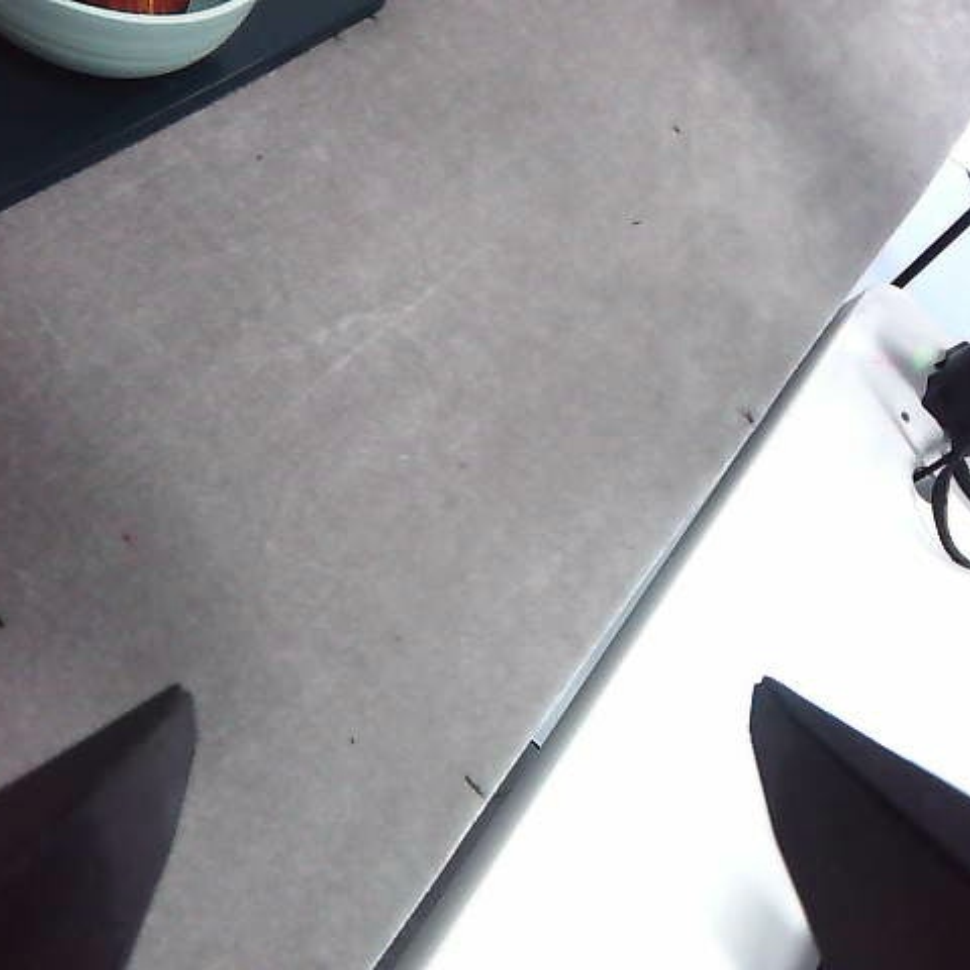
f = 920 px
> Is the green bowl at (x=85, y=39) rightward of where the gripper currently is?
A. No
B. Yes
A
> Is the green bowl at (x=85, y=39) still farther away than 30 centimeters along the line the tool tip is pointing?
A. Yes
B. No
B
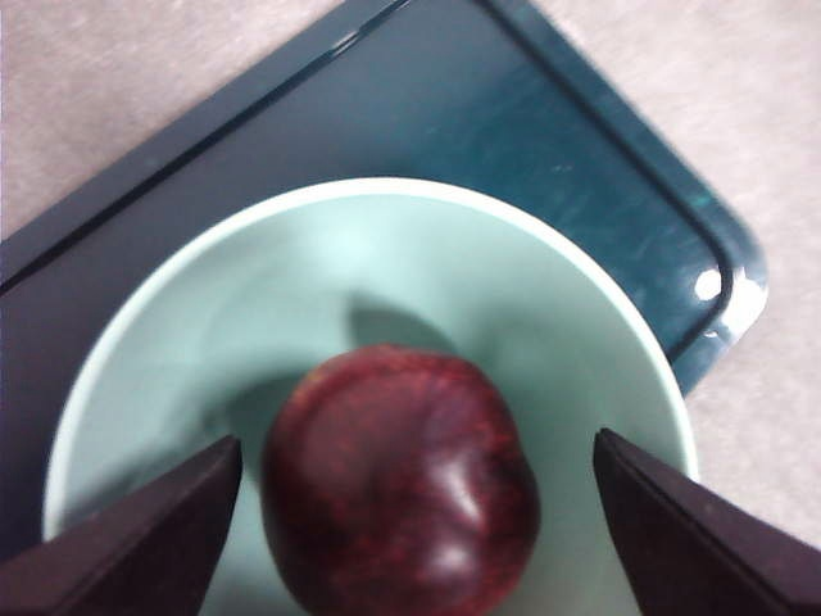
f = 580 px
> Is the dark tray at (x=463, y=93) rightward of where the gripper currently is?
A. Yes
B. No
A
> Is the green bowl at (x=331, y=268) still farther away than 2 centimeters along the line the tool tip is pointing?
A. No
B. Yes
B
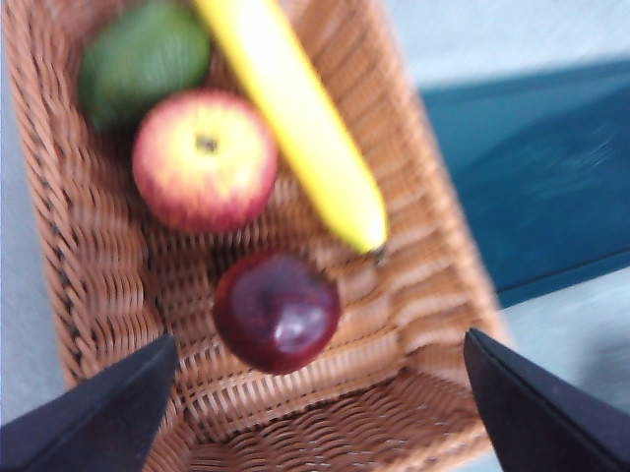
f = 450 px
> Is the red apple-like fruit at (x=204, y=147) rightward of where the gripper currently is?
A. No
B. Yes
A
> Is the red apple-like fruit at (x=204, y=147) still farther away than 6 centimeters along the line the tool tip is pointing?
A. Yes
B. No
A
